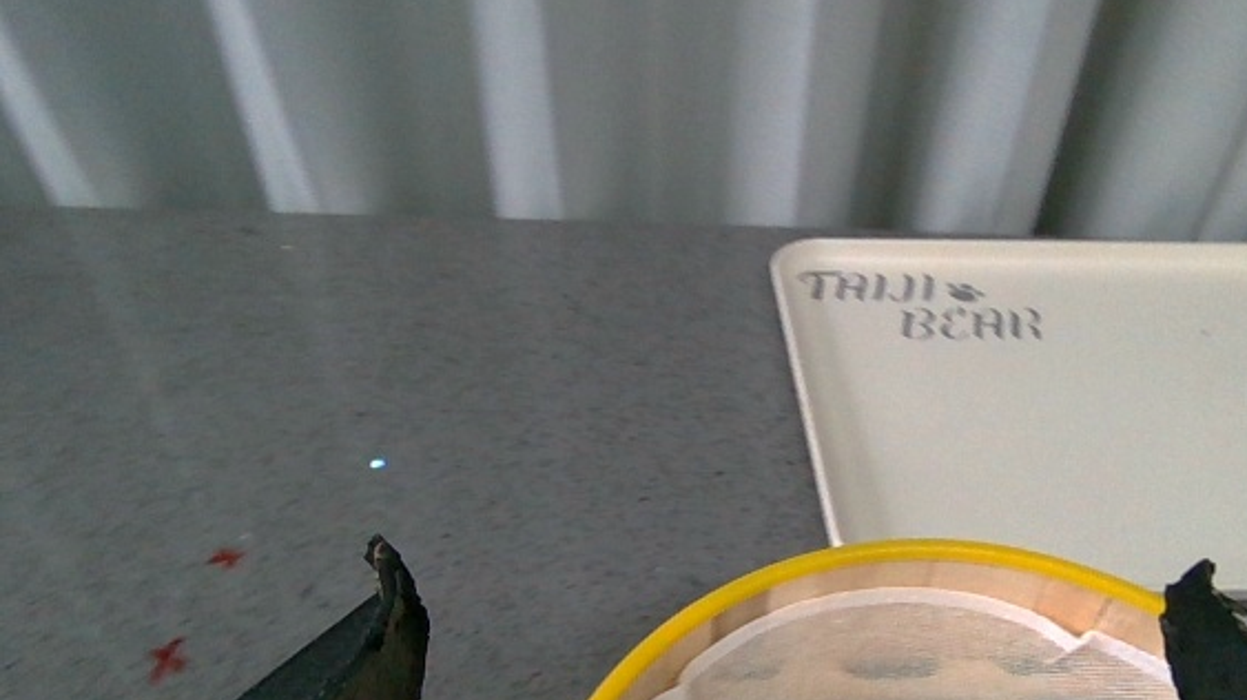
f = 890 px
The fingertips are 178 mm off the table.
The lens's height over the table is 256 mm.
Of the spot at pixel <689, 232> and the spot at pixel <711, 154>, the spot at pixel <711, 154> is higher.
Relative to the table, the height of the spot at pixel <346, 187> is 26 mm.
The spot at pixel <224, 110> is 76 mm above the table.
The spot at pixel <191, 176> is 30 mm above the table.
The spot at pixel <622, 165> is 47 mm above the table.
